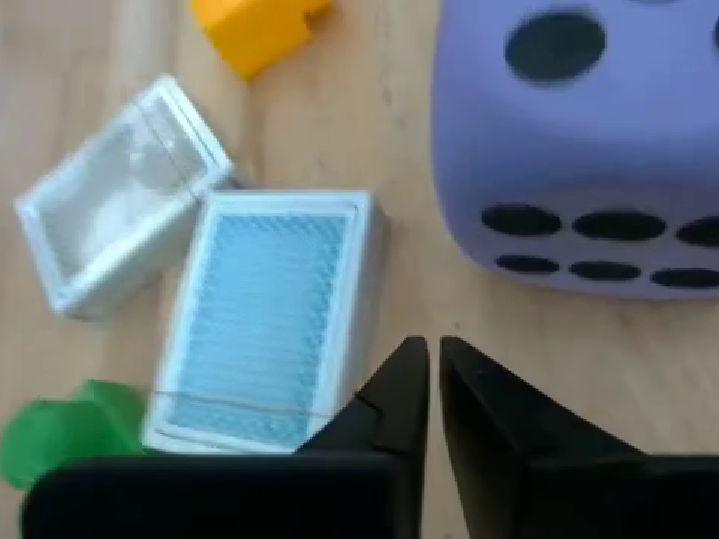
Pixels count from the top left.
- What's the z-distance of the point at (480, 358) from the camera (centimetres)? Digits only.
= 9.0
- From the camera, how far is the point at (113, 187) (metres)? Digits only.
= 0.203
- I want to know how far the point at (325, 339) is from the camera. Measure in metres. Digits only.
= 0.147
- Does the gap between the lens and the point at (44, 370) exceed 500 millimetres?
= no
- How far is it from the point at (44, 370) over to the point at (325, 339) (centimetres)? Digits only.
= 13.8
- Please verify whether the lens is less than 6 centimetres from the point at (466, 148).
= no
